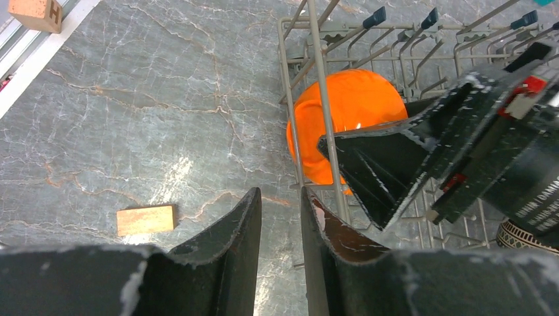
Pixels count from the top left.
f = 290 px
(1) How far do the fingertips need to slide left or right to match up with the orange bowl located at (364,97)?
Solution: That's 6.7 cm right.
